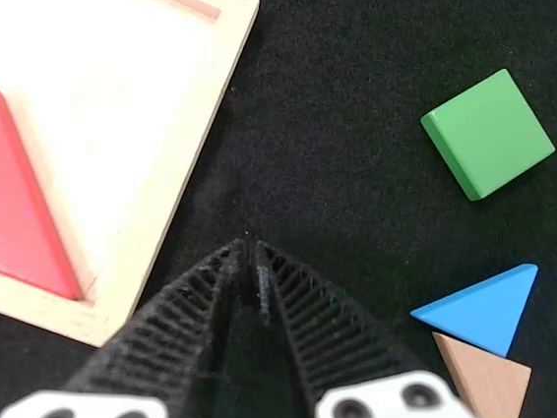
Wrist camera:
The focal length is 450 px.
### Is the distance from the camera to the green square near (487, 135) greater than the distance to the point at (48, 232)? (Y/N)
Y

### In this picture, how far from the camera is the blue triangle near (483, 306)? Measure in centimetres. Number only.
15.3

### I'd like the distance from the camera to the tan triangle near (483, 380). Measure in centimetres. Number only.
15.0

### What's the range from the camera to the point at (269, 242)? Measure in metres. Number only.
0.151

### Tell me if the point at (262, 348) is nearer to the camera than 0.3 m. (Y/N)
Y

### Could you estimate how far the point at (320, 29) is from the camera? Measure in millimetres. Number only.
162

